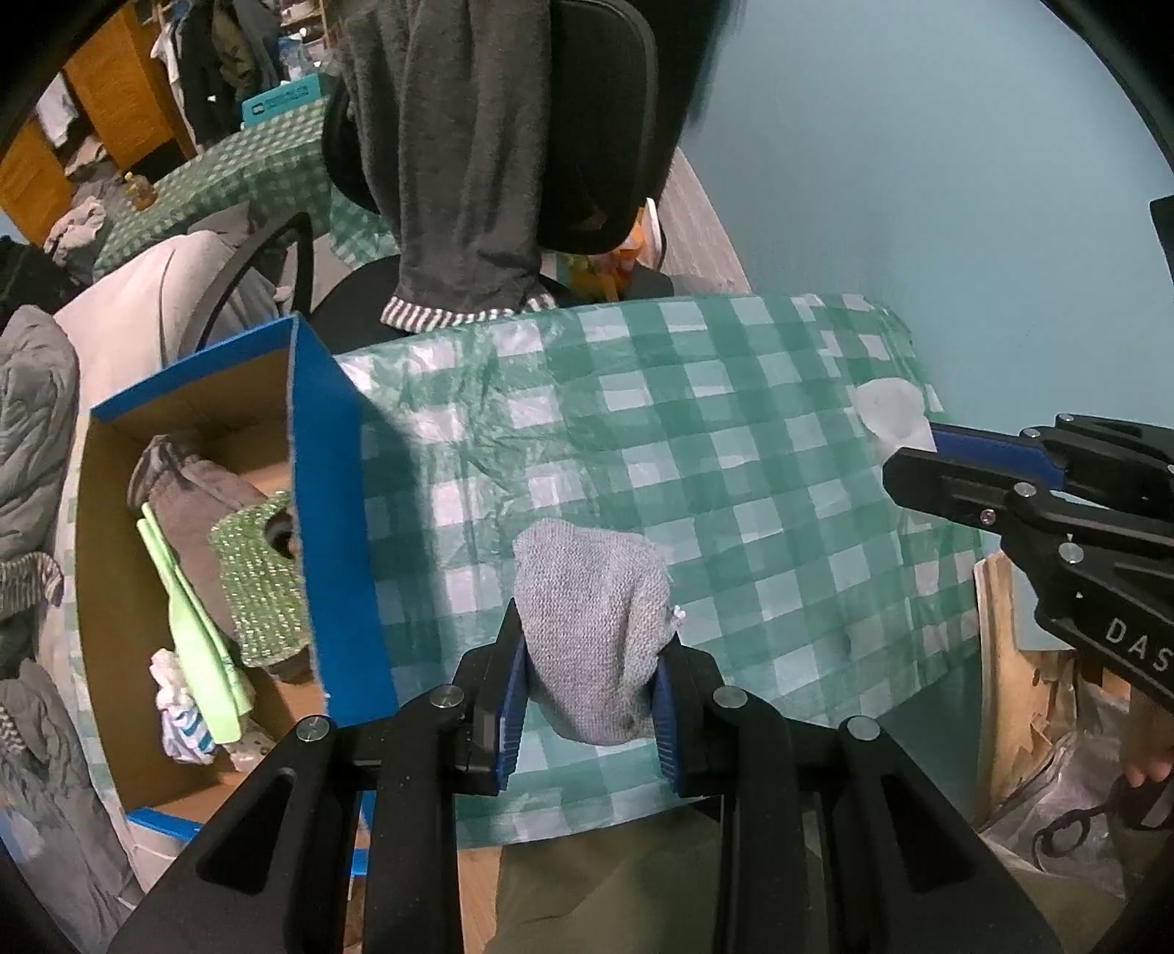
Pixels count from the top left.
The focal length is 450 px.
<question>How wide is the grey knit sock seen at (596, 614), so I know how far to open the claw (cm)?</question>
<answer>3.4 cm.</answer>
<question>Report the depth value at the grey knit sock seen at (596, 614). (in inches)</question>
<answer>3.8 in.</answer>
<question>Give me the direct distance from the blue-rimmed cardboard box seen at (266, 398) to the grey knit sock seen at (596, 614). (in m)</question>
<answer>0.307 m.</answer>
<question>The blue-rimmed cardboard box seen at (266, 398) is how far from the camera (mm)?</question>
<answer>266 mm.</answer>
